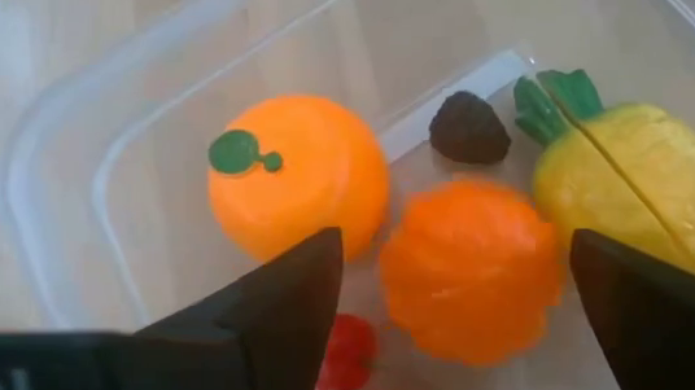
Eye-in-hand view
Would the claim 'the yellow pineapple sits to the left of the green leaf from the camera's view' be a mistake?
yes
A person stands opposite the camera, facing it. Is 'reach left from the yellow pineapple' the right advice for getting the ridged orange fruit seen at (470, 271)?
no
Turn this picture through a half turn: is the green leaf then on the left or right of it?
right
